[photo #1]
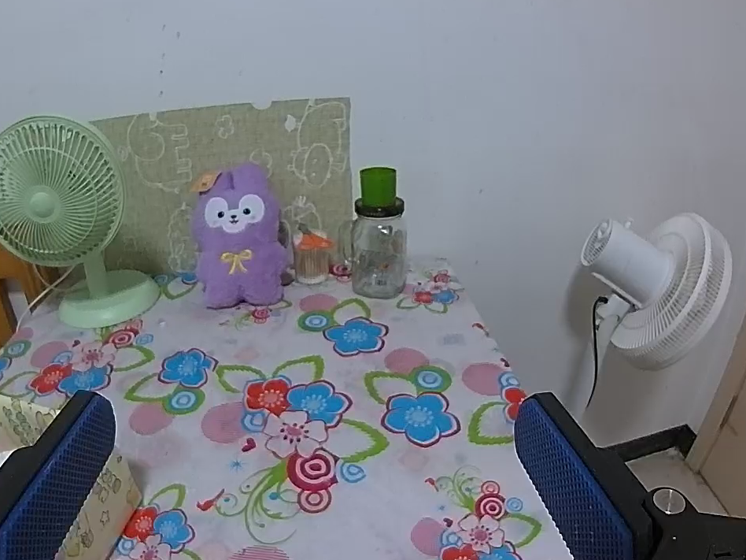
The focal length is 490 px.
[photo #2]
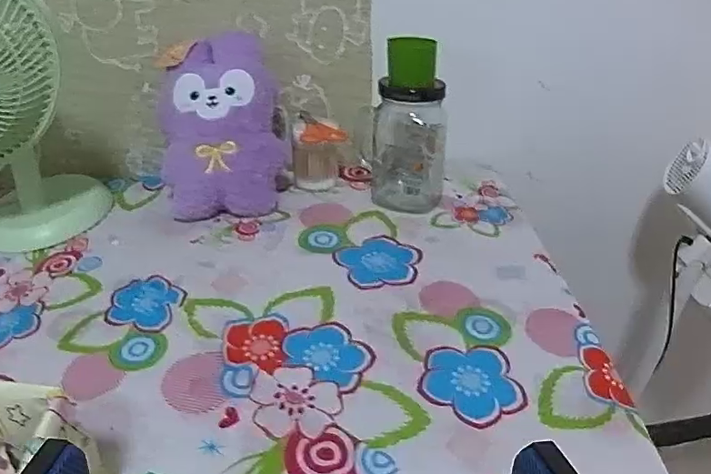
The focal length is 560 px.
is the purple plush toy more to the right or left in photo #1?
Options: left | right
left
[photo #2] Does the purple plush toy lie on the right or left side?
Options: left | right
left
